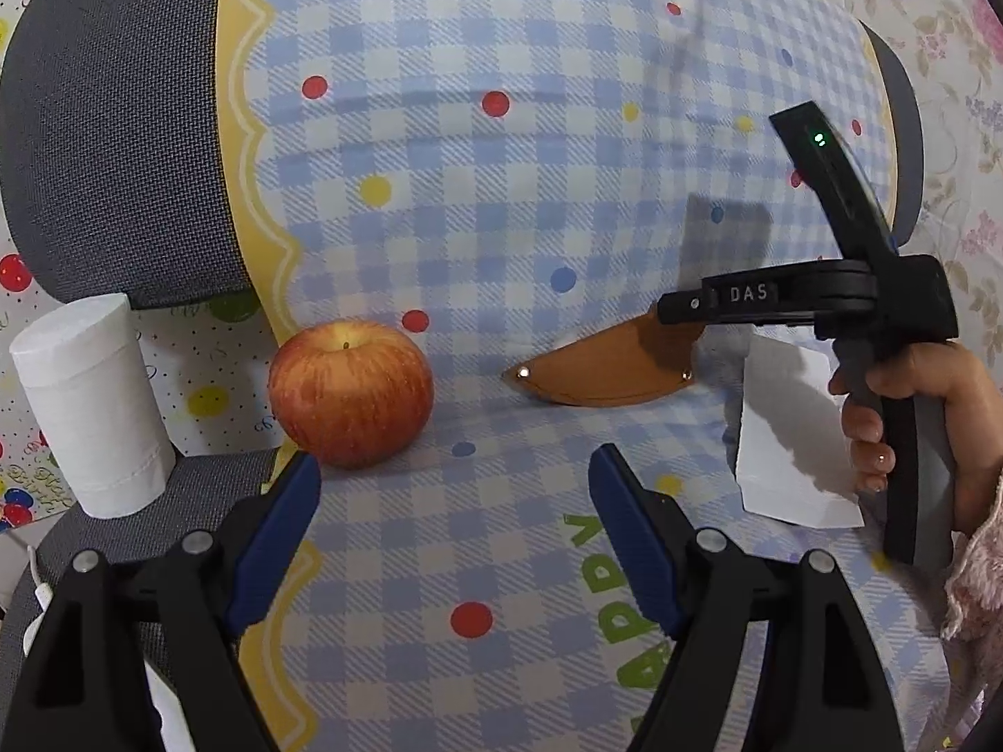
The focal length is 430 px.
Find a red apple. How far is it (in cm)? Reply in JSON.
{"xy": [352, 393], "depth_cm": 18.1}
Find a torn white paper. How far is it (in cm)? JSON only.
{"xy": [793, 442], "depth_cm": 18.3}
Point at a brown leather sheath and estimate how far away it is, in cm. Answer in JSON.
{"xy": [601, 372], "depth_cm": 23.8}
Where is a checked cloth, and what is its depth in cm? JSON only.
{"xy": [524, 193], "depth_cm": 19.8}
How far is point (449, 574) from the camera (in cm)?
15.5
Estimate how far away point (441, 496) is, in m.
0.188
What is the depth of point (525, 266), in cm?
22.0
